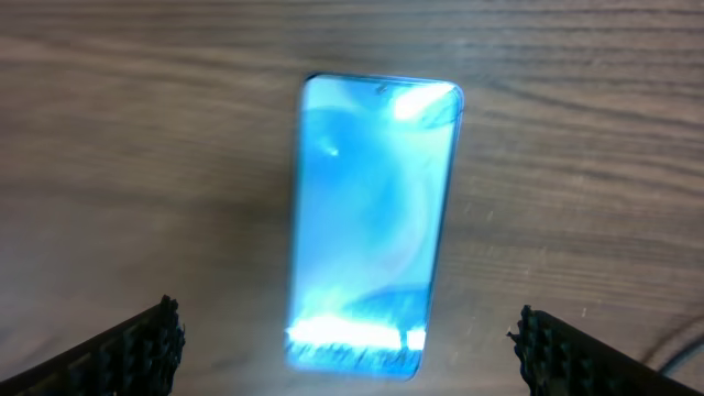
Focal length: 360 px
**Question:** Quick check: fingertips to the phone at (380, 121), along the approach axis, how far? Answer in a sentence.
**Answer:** Along the gripper's pointing direction, the phone lies ahead of the fingertips by 9 cm.

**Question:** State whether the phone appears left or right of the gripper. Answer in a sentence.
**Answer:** To bring the tool in line with the phone, nudge it right.

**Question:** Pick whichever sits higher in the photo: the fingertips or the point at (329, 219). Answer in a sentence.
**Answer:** In the photo, the point at (329, 219) appears higher than the fingertips.

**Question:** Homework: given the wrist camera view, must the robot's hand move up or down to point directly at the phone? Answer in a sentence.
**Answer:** For the fingers to point right at the phone, the wrist-cam view says move up.

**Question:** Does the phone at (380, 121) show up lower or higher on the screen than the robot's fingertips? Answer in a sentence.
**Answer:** In the camera image, the phone at (380, 121) appears higher than the robot's fingertips.

